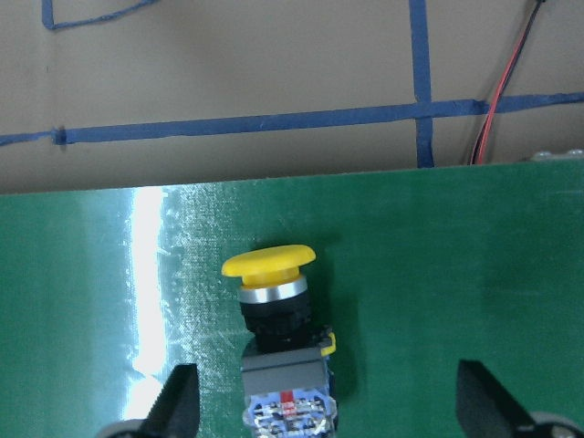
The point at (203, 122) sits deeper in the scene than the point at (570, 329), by 8.8cm.
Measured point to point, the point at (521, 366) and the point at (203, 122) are 22.1cm apart.
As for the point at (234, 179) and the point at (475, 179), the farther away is the point at (234, 179).
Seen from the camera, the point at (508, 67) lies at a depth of 25.2cm.
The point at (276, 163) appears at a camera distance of 26.8cm.
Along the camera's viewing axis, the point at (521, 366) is 18.6cm out.
